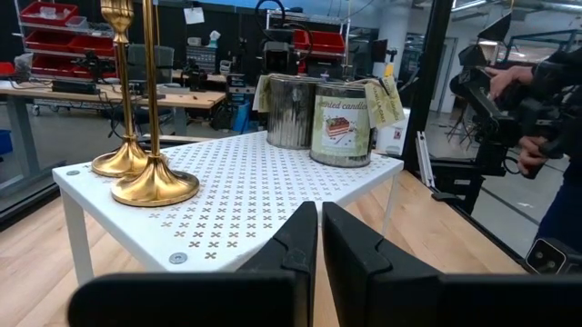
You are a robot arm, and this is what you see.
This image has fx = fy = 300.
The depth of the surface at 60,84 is 199 cm.
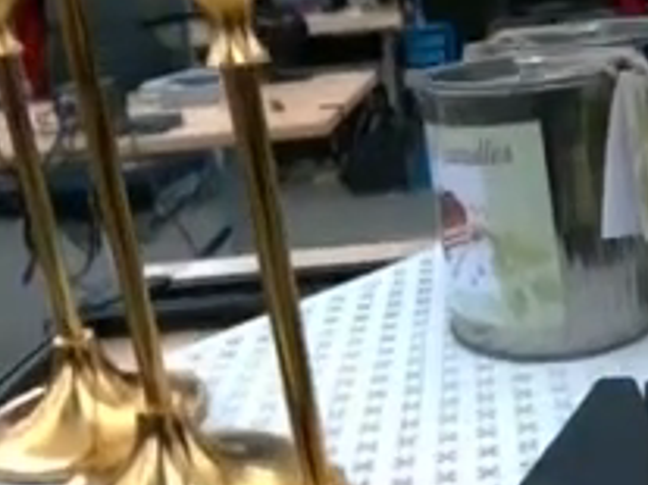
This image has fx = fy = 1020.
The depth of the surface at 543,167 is 30 cm.
